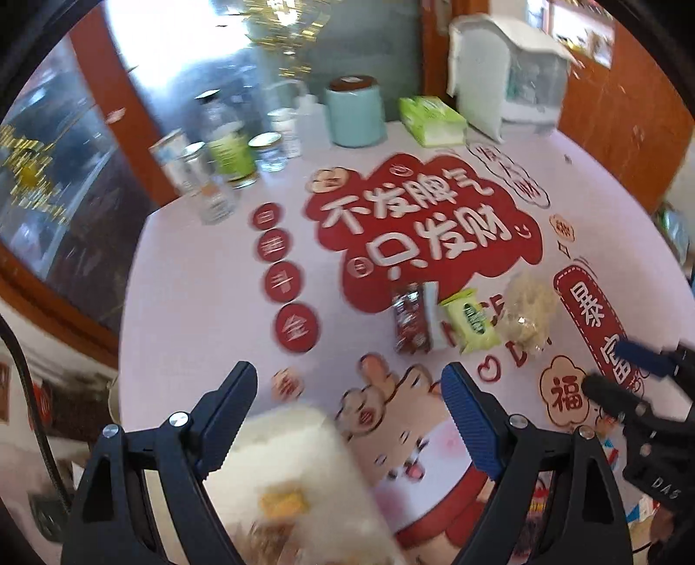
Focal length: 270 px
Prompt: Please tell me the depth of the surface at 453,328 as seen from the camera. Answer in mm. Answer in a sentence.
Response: From the viewpoint of this photo, the surface at 453,328 is 272 millimetres away.

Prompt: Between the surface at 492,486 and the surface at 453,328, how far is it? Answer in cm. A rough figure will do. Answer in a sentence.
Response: The 3D distance between the surface at 453,328 and the surface at 492,486 comes to 18 centimetres.

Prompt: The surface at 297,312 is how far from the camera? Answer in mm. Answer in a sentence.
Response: The surface at 297,312 is at a depth of 305 millimetres.

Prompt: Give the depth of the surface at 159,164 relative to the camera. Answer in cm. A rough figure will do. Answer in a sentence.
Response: From the viewpoint of this photo, the surface at 159,164 is 40 centimetres away.

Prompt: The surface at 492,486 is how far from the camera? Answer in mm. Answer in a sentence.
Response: Relative to the camera, the surface at 492,486 sits at a depth of 183 millimetres.

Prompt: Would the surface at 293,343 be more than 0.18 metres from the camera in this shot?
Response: Yes

